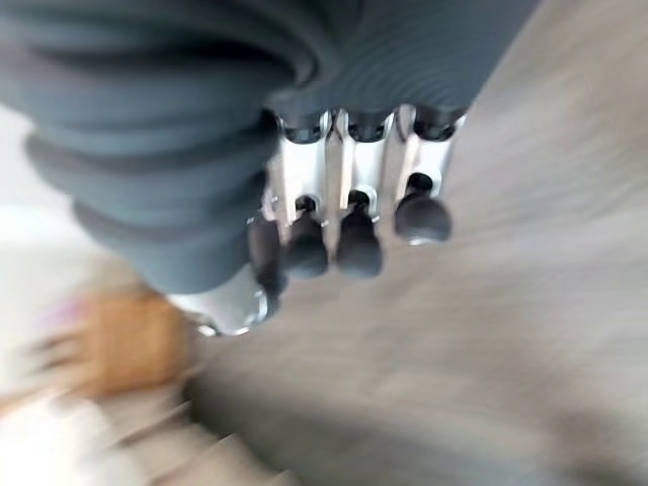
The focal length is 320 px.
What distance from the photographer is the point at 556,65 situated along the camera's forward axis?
398 mm

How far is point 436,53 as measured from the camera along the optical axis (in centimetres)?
6.9

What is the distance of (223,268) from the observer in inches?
3.11

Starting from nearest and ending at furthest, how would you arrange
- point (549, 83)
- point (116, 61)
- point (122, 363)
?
point (116, 61) → point (549, 83) → point (122, 363)

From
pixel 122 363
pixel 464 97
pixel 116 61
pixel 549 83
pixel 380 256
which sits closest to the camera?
pixel 116 61

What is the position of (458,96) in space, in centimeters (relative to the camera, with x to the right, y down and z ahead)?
(4.0, -4.3, 8.4)

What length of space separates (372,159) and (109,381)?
4.210ft

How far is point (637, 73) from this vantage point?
0.34 metres

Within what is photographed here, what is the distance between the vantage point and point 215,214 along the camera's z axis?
0.211 ft

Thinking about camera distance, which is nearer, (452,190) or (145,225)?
(145,225)

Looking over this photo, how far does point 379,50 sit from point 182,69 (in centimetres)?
4.2

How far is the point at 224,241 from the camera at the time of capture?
0.229ft

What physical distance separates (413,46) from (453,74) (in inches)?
0.64

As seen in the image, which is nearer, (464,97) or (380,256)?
(464,97)

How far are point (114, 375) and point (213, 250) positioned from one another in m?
1.29

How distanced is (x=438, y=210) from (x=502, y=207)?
0.40 m

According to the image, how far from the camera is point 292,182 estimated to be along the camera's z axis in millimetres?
124

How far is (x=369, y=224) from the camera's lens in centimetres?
12.8

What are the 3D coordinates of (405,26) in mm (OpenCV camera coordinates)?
(19, -44, 61)

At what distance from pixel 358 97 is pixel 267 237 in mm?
81

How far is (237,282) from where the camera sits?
8.7 centimetres

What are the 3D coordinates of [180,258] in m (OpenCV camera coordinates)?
(-0.028, 0.000, 0.070)

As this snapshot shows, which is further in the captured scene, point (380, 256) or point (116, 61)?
point (380, 256)
